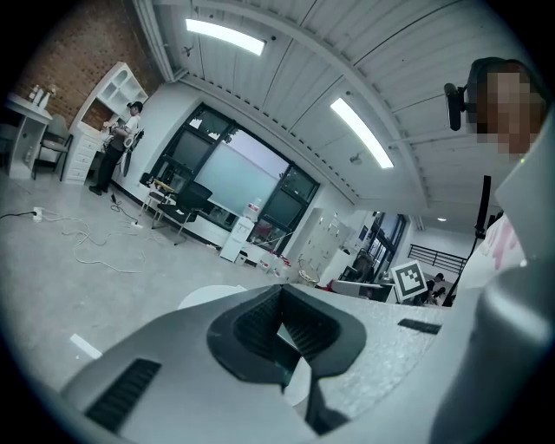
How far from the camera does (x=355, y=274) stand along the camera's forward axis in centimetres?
371.7

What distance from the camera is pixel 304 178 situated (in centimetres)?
339.1

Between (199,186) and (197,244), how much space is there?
1082 millimetres

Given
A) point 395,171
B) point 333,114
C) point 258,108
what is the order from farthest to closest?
point 258,108, point 395,171, point 333,114

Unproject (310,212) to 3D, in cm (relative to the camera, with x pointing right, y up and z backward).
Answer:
(76.9, 22.0, -318.1)

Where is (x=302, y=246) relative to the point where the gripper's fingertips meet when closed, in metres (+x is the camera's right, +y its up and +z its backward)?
(0.468, -0.498, -2.618)

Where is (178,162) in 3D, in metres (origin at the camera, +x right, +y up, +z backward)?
(-2.226, 1.280, -2.304)

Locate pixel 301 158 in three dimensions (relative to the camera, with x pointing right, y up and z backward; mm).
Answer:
(508, 1484, -2897)

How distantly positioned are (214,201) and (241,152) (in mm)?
1296

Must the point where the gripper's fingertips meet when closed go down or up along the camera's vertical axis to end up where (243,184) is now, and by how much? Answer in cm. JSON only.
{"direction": "up", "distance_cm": 89.3}

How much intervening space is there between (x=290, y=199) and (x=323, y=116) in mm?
2000

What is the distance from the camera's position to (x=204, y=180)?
2.567 m

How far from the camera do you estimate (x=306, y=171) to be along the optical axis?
10.836 feet

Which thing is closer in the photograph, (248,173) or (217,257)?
(217,257)

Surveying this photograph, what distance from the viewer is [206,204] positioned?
2.646 metres

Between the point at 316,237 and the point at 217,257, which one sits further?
the point at 316,237

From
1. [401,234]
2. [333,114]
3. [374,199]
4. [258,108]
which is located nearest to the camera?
[333,114]

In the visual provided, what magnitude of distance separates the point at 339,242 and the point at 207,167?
351.6 centimetres

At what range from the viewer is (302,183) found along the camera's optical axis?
3387mm

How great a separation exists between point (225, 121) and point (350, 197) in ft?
12.518

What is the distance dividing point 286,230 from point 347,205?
1.927 m

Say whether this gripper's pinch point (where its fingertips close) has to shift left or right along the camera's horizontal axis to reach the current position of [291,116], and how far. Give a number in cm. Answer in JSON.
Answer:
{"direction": "right", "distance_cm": 22.2}

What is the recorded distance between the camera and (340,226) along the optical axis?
2955mm

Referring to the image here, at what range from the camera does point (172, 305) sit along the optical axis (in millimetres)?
802

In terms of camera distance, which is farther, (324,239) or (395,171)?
(324,239)

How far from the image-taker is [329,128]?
196.2 centimetres

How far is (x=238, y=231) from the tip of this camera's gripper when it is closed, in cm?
237.0
